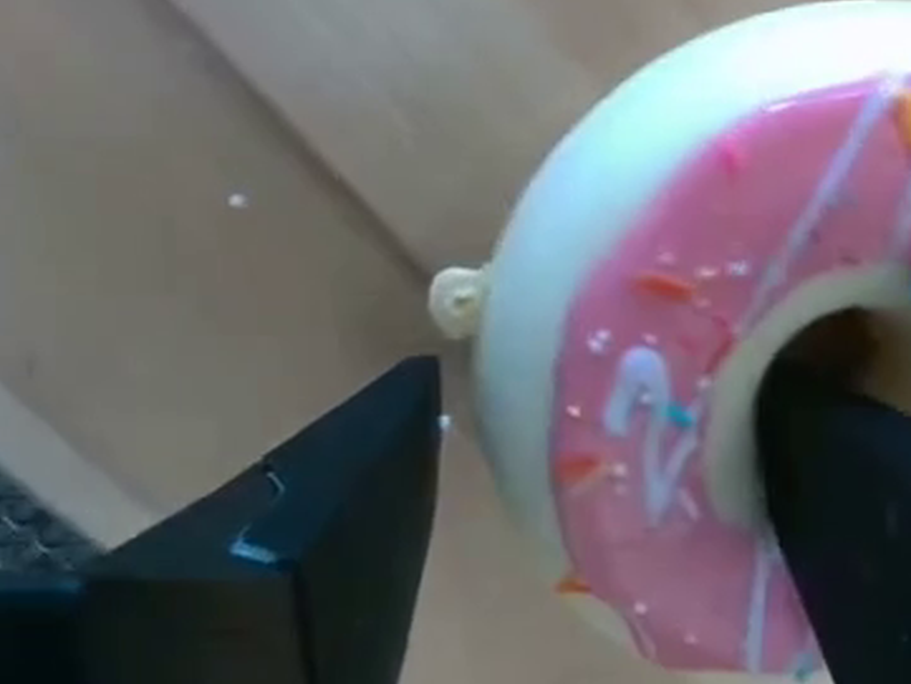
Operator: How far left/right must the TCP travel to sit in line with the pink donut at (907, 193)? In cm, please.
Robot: Around 2.5 cm right.
